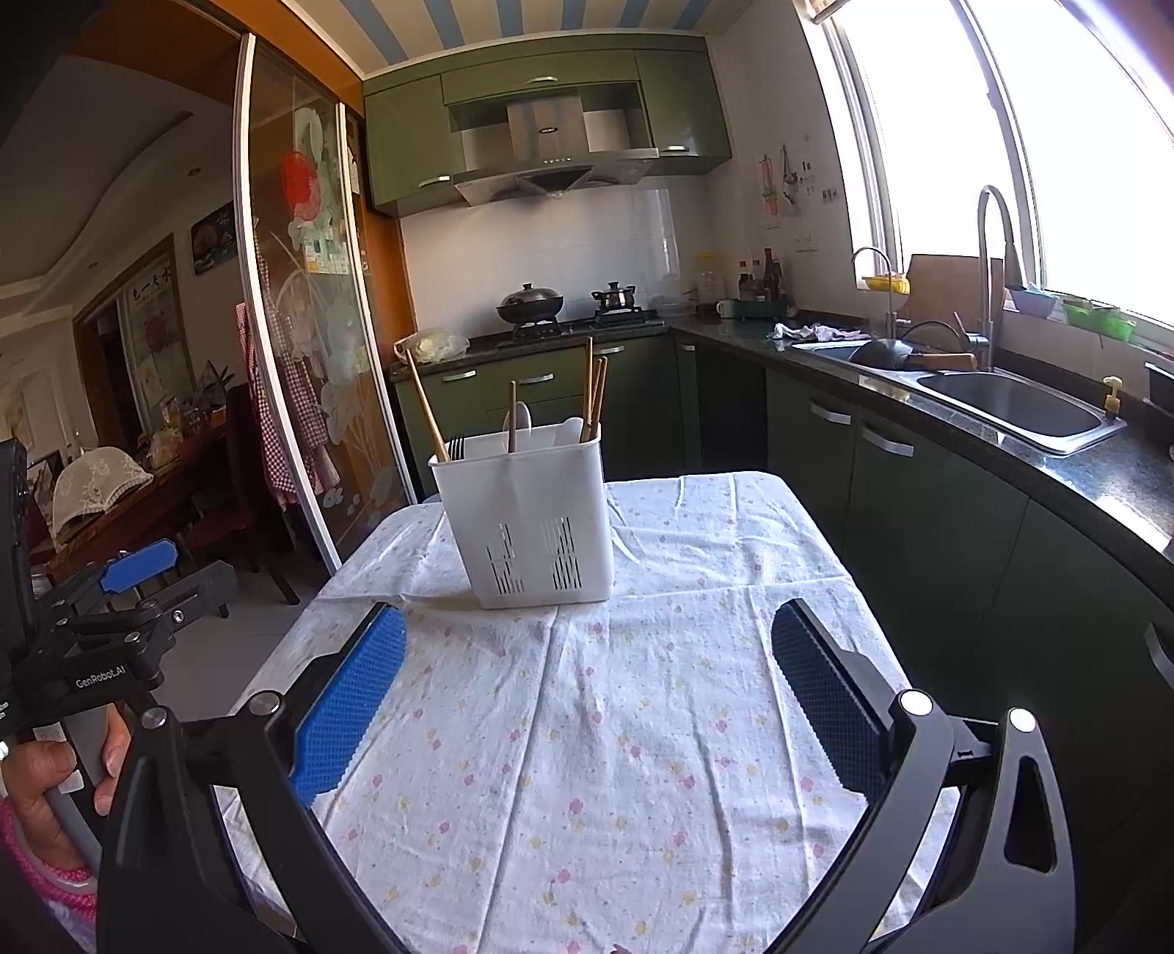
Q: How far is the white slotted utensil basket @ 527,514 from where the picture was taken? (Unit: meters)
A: 0.379 m.
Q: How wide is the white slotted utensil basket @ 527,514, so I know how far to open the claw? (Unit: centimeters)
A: 13.8 cm.
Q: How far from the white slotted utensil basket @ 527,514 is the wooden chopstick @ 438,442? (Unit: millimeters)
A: 103 mm.
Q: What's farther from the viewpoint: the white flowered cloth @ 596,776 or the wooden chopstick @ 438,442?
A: The wooden chopstick.
